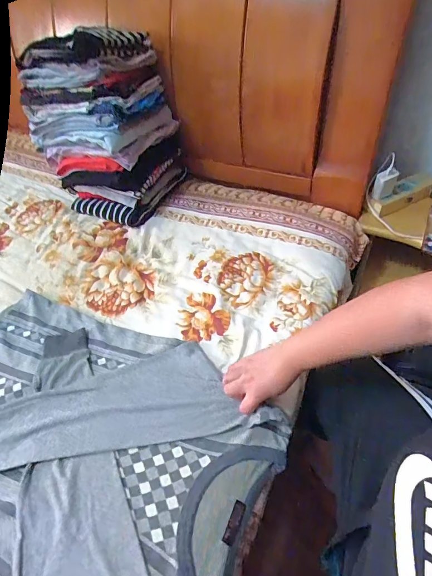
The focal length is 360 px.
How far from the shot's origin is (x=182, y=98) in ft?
2.974

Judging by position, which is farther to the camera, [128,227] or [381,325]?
[128,227]

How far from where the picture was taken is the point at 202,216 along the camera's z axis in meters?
0.860

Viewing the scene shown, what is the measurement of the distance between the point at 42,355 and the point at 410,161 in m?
1.012

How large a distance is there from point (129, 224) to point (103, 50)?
0.356m

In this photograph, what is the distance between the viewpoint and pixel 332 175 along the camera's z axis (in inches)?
32.94

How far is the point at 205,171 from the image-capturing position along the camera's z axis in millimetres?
964

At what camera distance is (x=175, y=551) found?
18.10 inches

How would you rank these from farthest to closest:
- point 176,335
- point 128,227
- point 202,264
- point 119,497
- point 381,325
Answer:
point 128,227 > point 202,264 > point 176,335 > point 119,497 > point 381,325

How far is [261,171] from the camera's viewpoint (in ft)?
2.959

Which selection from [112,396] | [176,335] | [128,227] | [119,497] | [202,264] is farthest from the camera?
[128,227]

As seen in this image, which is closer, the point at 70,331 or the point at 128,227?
the point at 70,331

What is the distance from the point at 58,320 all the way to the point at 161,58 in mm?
622

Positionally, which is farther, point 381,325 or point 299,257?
point 299,257

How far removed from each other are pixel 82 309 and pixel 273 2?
29.34 inches

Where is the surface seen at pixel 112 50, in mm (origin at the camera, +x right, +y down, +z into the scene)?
(-200, -458, 700)

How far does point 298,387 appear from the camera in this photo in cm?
56.4

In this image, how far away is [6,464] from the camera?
53.8cm

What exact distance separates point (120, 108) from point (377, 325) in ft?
2.047

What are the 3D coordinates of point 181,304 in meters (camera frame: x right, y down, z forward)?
(-0.069, 0.034, 0.715)

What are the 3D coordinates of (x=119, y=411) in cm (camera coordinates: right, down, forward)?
(-15.1, 19.4, 57.0)

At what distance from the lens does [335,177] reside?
840mm

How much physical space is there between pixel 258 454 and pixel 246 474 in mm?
33
